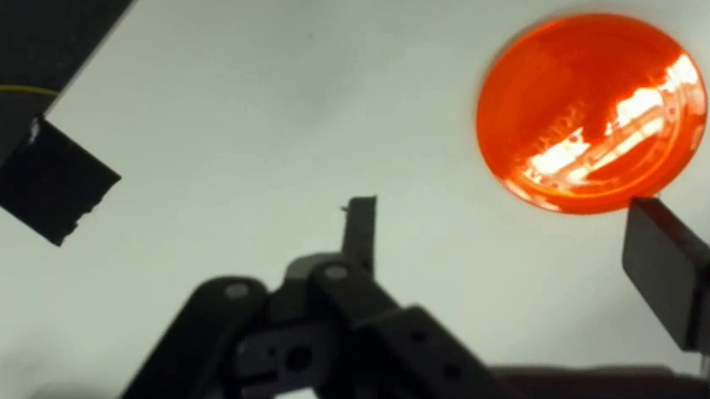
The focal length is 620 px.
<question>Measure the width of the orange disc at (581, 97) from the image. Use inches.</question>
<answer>Just about 2.8 inches.</answer>
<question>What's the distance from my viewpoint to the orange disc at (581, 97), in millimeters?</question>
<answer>About 192 millimeters from the camera.</answer>
